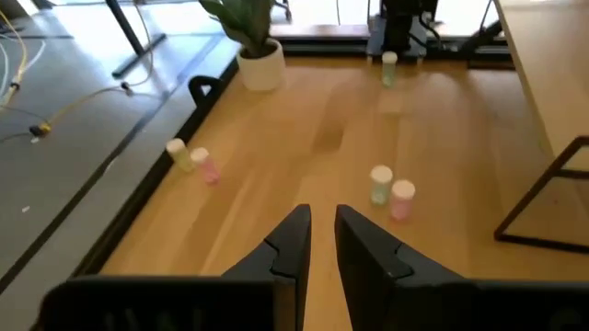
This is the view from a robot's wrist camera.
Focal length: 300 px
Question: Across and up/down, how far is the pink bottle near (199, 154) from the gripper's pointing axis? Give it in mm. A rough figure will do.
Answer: 161 mm left, then 81 mm down

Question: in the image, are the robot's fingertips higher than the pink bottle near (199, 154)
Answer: no

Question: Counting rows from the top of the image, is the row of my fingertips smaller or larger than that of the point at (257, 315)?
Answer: smaller

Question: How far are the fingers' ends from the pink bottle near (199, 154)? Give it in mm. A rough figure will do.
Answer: 384 mm

